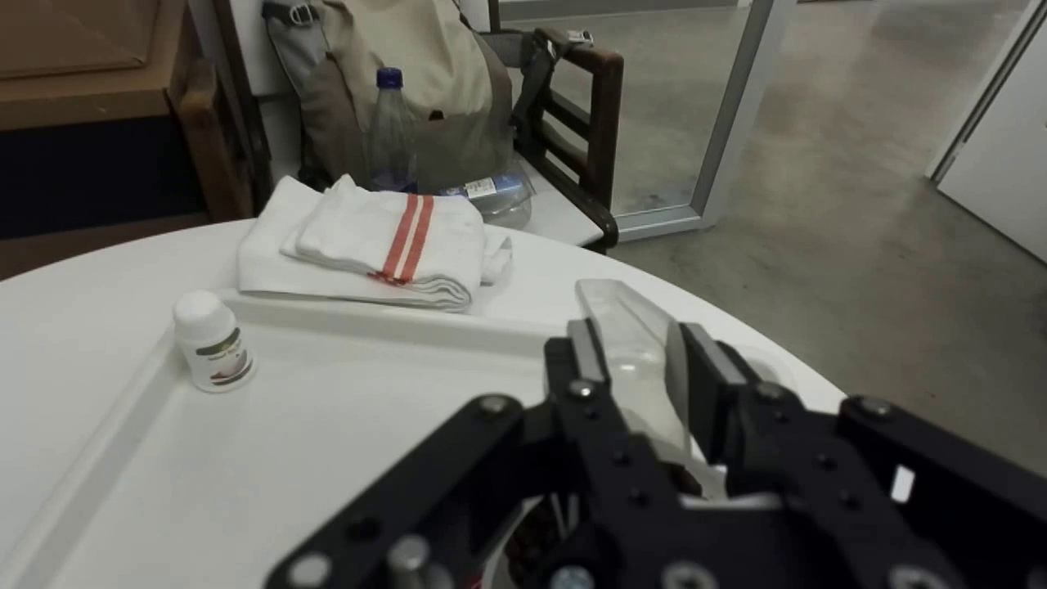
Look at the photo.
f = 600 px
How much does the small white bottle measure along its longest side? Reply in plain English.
Maybe 7.8 cm.

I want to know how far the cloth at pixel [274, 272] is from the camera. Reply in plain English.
Its depth is about 47.5 cm.

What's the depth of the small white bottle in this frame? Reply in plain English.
Roughly 42.0 cm.

